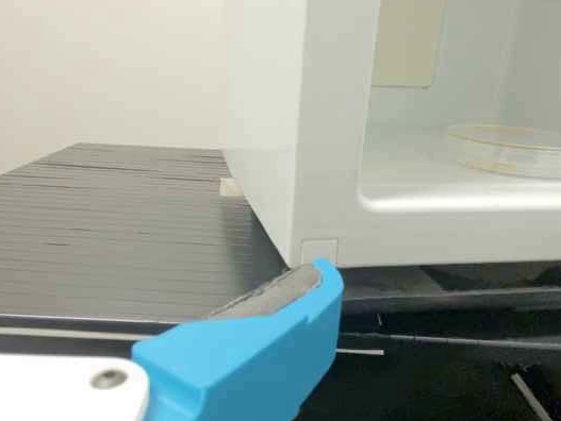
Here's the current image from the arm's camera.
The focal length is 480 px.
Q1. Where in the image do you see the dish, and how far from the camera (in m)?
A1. 522,153, 0.311 m

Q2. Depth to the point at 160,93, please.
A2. 0.988 m.

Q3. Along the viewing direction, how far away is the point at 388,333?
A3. 0.259 m.

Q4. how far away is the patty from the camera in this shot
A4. Not in this picture.

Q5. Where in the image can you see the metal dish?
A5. Not in the image.

